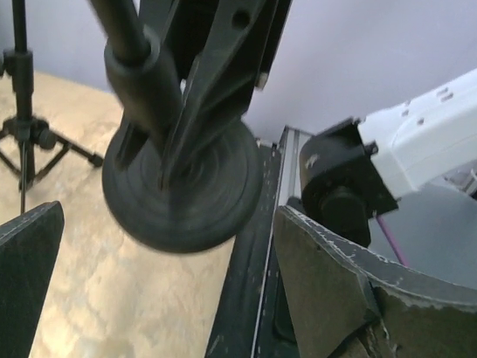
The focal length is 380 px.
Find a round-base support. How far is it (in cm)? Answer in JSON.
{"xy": [184, 218], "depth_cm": 22.8}
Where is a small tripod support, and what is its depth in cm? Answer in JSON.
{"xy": [24, 127], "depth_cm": 35.4}
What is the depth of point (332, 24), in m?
0.544
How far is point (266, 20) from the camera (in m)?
0.176
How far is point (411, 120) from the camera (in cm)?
29.6
